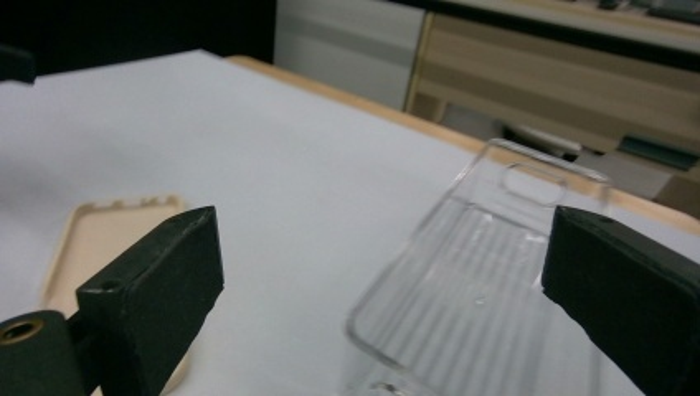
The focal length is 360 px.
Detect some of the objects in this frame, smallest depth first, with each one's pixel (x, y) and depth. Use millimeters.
- clear plastic tray: [463, 309], 252 mm
- beige plastic tray: [94, 235], 266 mm

